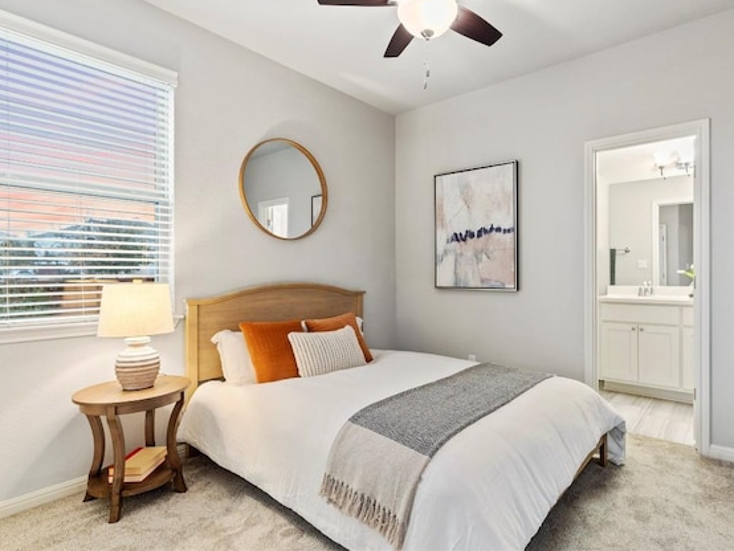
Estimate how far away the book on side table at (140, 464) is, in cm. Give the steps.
Endpoints: (110, 483), (163, 446)
Physical size ≈ 33.2 cm
Size in the image = √((163 - 110)² + (483 - 446)²) = 65 px
Focal length ≈ 430 px
Distance from the camera = focal length · physical size / size in the image = 430 · 33.2 / 65 = 219.6 cm
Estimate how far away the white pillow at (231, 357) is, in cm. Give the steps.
Endpoints: (224, 329), (242, 384)
Physical size ≈ 36.5 cm
Size in the image = √((242 - 224)² + (384 - 329)²) = 58 px
Distance from the camera = focal length · physical size / size in the image = 430 · 36.5 / 58 = 270.6 cm
